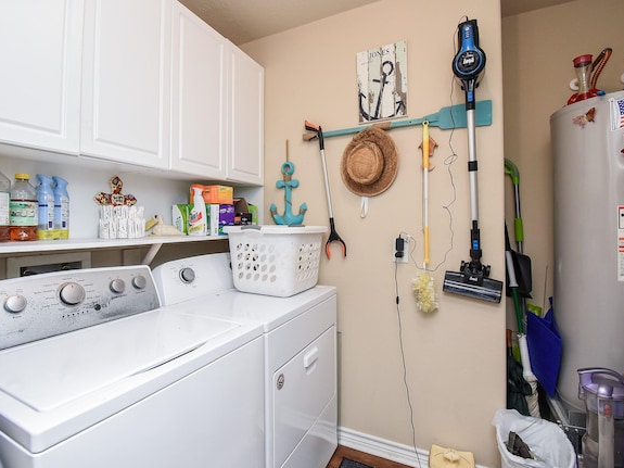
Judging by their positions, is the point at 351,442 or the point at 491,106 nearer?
the point at 491,106

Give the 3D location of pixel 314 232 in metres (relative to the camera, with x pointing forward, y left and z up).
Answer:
(1.63, -0.01, 0.01)

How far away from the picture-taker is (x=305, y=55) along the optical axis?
195cm

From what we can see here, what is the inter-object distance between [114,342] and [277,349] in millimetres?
544

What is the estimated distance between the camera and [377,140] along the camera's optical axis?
173 cm

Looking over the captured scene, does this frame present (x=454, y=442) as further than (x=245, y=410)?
Yes

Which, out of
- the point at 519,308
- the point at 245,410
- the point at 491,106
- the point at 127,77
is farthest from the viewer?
the point at 519,308

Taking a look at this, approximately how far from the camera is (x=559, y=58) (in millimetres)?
1796

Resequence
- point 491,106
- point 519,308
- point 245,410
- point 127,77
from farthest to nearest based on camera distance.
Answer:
1. point 519,308
2. point 491,106
3. point 127,77
4. point 245,410

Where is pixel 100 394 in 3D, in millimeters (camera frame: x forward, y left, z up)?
(644, 450, -341)

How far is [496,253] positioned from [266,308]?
1.15 metres

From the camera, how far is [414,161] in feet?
5.49

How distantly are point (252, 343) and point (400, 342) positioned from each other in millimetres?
992

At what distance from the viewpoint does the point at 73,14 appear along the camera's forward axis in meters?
1.02

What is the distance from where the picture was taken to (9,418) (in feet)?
1.85

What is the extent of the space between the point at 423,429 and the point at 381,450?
0.29 m

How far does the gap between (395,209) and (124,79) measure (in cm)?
139

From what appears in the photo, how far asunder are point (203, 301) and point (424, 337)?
1.17 m

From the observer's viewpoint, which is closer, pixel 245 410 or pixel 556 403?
pixel 245 410

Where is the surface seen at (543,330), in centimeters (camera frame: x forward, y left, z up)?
(167, -126, -53)

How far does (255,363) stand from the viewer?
1.06 m

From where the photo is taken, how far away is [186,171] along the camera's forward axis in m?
1.46

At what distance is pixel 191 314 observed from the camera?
4.00 feet
